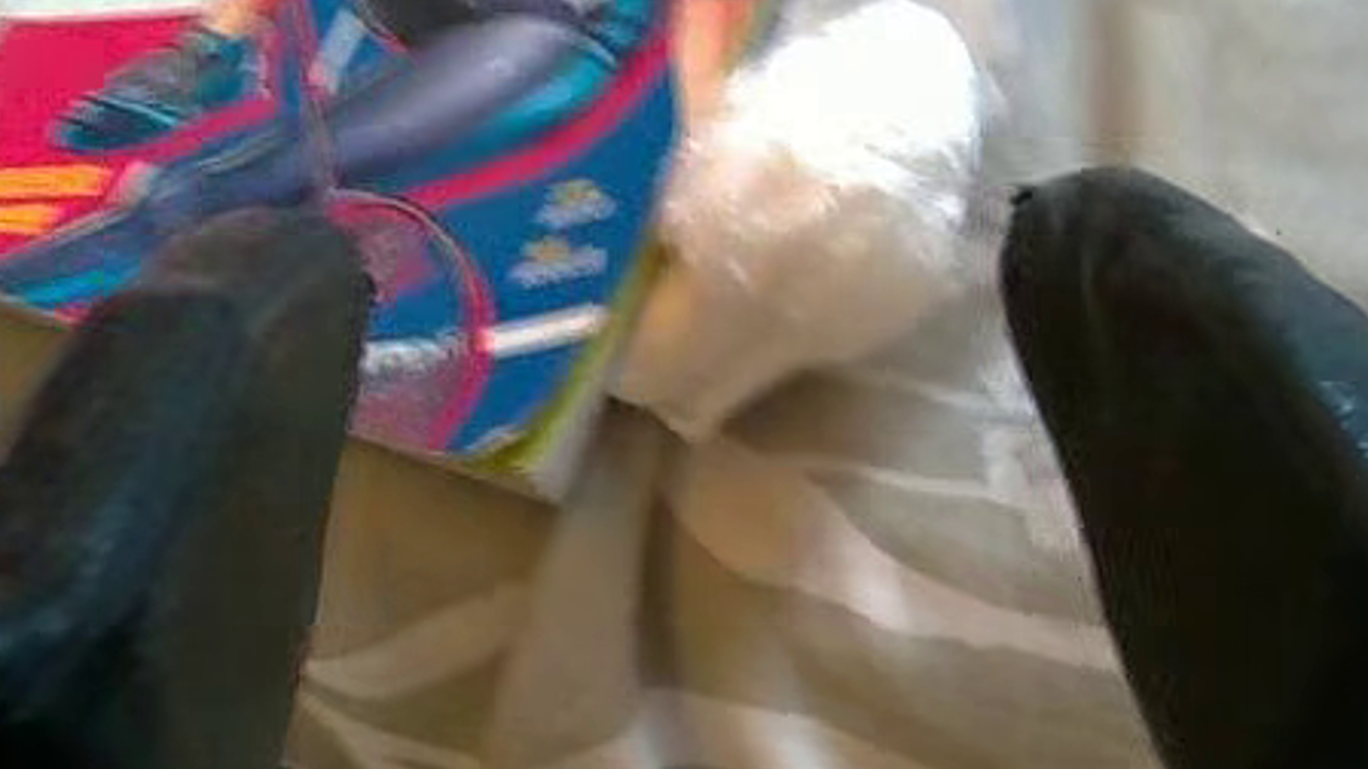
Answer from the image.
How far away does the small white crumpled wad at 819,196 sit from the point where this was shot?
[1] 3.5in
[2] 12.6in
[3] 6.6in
[3]
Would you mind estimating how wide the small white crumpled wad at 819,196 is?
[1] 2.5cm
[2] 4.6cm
[2]
